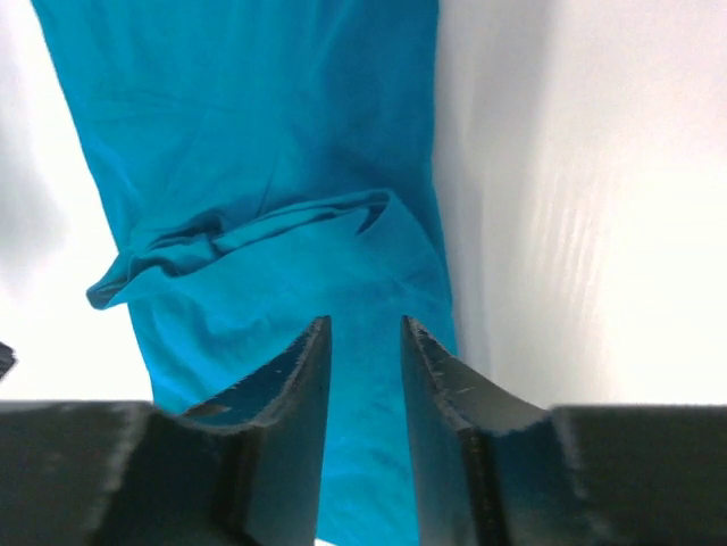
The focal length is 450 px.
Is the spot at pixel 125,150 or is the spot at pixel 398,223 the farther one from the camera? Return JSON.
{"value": "spot at pixel 125,150"}

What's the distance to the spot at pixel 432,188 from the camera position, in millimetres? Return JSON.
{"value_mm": 183}

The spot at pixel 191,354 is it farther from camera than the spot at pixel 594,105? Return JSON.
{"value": true}

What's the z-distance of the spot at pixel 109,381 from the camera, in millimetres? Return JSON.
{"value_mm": 341}

